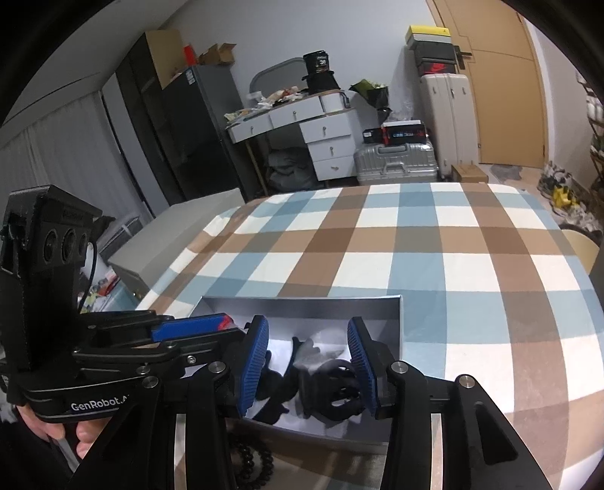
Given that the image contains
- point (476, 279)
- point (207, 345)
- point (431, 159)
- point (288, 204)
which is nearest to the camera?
point (207, 345)

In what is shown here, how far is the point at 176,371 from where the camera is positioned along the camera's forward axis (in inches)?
3.55

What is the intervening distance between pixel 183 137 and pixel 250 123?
0.779 metres

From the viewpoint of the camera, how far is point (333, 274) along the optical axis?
27.8 centimetres

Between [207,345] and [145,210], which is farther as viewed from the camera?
[145,210]

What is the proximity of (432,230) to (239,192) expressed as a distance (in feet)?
1.625

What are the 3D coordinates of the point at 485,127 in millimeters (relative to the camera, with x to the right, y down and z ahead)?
(1407, -1072, 1205)

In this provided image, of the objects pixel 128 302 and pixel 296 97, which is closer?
pixel 128 302

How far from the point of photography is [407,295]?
0.218m

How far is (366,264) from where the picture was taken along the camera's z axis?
27.4cm

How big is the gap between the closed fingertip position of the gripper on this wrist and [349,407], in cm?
6.6

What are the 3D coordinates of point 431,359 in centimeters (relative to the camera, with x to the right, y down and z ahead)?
(9.9, 7.9, 15.7)

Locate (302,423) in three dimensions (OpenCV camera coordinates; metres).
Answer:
(-0.005, 0.122, 0.146)

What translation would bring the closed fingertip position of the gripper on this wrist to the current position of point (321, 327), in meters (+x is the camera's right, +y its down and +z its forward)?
(0.009, 0.016, 0.054)

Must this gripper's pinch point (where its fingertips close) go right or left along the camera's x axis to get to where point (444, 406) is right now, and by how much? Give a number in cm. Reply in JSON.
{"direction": "right", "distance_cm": 4.7}

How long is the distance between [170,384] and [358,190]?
462 millimetres

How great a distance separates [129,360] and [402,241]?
0.306m

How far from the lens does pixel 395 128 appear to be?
3.349 ft

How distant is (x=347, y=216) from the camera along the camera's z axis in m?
0.381

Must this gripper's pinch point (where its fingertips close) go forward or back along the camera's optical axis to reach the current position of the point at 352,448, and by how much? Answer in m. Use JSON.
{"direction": "back", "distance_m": 0.026}

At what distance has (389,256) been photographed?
27.4 centimetres

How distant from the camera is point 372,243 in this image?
304mm

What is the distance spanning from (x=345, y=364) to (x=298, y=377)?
0.126ft

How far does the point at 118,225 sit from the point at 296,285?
1774 millimetres

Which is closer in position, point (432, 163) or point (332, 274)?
point (332, 274)

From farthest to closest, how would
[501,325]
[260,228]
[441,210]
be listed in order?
[260,228], [441,210], [501,325]

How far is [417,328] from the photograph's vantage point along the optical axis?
0.606 ft
